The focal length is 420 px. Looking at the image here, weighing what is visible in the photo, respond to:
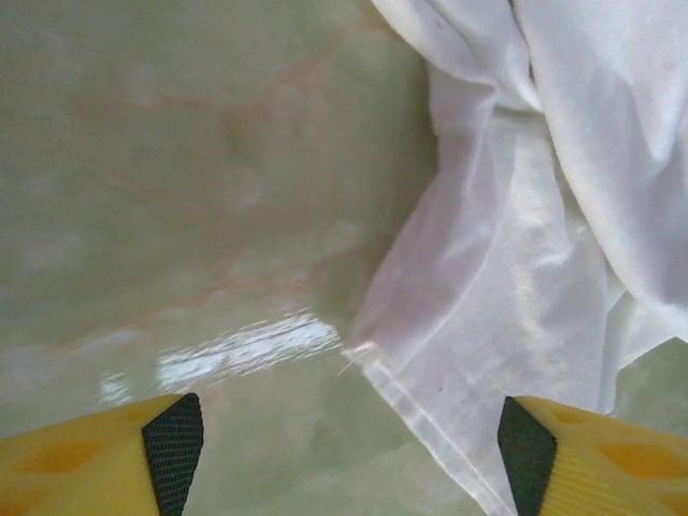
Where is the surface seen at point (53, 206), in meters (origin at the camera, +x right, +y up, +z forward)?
(-0.079, 0.014, 0.114)

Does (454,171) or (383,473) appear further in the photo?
(383,473)

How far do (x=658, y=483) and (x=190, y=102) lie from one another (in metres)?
0.130

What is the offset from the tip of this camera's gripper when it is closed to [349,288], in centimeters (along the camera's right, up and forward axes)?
(0.1, 1.9, 5.4)

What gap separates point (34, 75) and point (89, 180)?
2.8cm

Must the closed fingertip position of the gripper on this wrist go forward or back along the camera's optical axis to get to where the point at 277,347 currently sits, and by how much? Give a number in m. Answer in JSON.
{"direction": "forward", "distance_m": 0.051}

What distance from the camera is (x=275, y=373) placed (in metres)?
0.148

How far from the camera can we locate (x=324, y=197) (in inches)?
5.45

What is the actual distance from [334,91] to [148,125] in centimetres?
5.5

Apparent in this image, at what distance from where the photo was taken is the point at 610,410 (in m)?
0.208

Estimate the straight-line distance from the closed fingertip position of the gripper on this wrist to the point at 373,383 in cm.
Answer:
7.0

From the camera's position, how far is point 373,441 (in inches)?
6.69

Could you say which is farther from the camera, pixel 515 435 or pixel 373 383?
pixel 373 383

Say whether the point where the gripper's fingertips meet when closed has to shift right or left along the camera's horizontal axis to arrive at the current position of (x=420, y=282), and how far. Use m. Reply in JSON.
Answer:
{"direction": "right", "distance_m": 0.025}

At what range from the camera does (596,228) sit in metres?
0.160

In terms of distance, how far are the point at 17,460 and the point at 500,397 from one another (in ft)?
0.569

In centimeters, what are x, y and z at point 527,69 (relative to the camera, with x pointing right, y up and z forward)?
(5.7, 5.8, 12.9)

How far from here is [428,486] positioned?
18.6 cm

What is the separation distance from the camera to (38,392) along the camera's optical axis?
12.4 cm

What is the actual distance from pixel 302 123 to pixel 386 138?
0.095ft

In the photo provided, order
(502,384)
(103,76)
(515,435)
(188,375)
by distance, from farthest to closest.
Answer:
1. (502,384)
2. (188,375)
3. (103,76)
4. (515,435)

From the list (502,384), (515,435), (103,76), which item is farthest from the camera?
(502,384)

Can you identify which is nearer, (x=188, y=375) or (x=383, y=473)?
(x=188, y=375)

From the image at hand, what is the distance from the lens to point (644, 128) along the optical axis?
5.68 inches

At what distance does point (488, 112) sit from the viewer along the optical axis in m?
0.133

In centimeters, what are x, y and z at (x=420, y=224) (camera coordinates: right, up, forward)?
(2.7, 1.2, 14.8)

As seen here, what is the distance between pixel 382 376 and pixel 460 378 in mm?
37
